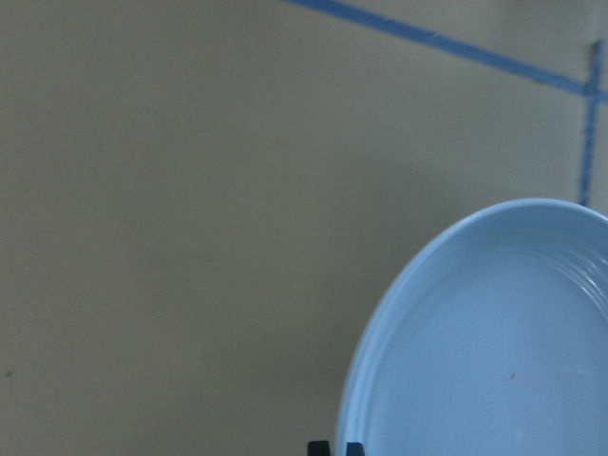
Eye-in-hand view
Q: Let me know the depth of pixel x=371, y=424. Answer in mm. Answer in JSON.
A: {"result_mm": 178}
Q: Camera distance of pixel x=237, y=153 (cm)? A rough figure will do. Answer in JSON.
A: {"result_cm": 24}
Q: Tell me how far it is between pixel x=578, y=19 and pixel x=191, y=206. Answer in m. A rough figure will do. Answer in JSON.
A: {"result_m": 0.30}
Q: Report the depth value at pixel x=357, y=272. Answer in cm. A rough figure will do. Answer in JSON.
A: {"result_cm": 26}
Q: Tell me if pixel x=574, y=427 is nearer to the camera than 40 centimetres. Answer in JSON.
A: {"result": true}
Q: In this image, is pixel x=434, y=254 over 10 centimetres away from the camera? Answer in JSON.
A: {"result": true}
